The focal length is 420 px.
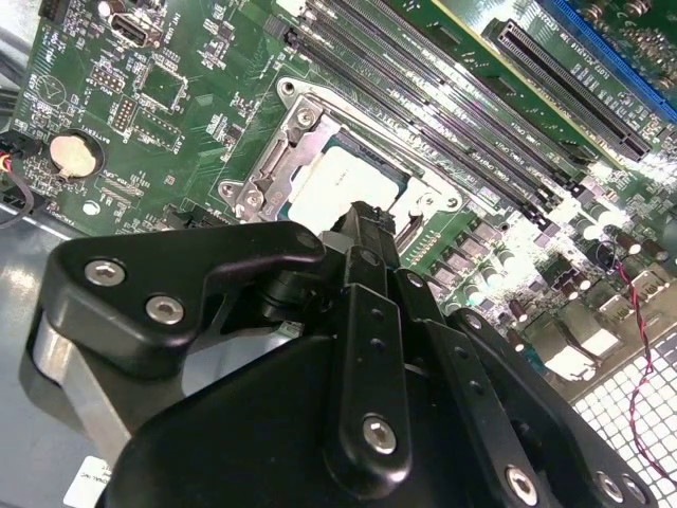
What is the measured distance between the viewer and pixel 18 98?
7.12 inches

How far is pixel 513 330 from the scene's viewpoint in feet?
0.804

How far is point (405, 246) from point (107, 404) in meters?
0.164

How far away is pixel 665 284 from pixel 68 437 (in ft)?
0.900

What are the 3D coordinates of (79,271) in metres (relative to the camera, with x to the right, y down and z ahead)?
(-0.042, 0.003, 0.068)

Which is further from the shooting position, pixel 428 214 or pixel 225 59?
pixel 428 214

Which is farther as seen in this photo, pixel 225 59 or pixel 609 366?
pixel 609 366

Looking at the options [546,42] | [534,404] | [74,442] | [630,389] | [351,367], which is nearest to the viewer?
[351,367]

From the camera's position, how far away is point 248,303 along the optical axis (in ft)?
0.346

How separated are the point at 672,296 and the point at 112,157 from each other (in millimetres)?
280

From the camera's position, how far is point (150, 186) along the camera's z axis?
20.1 cm

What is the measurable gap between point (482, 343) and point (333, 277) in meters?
0.042

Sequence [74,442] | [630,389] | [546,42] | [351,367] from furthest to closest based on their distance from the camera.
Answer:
[630,389] > [546,42] > [74,442] > [351,367]

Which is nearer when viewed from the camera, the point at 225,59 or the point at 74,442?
the point at 74,442

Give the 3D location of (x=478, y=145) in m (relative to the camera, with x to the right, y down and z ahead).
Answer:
(0.065, -0.049, 0.191)

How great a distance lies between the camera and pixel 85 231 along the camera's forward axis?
0.213 meters

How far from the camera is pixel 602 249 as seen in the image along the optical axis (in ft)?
0.683

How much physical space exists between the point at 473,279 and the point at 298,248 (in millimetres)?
149

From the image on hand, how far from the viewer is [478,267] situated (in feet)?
0.737

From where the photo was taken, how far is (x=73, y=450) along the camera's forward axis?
0.141 metres

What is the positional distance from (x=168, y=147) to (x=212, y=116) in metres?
0.026

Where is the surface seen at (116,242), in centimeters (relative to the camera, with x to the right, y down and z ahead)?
(-4.1, -0.2, 7.7)

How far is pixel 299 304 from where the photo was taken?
110mm
